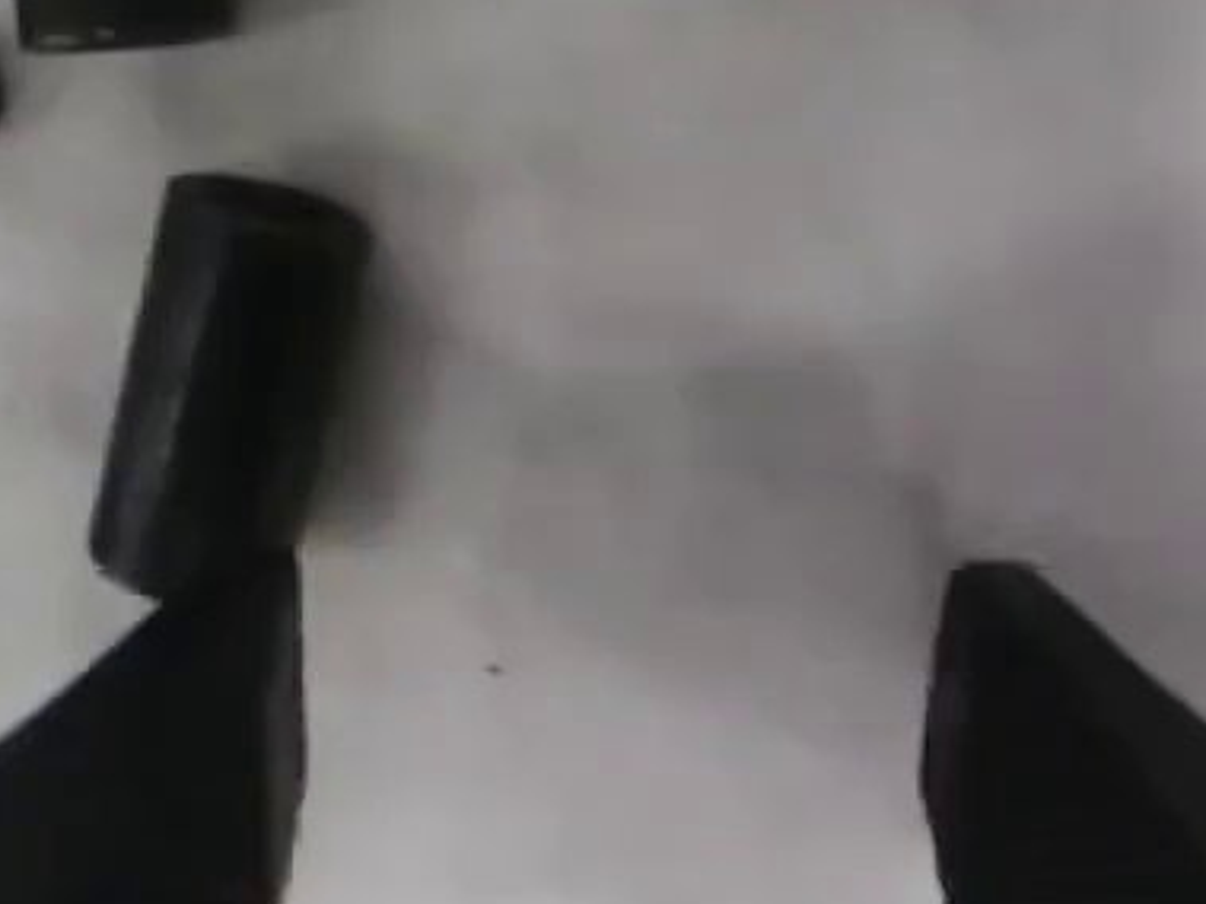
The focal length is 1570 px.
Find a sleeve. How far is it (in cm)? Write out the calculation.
Pixel: (237, 380)
Edges: (126, 371), (338, 418)
Span in the image = √((338 − 126)² + (418 − 371)²) = 217 px
Real span ≈ 1.8 cm
Depth = focal length × real span ÷ span in the image = 1570 × 1.8 ÷ 217 = 13.0 cm
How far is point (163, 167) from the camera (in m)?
0.147
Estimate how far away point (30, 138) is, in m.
0.150
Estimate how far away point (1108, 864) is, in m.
0.091
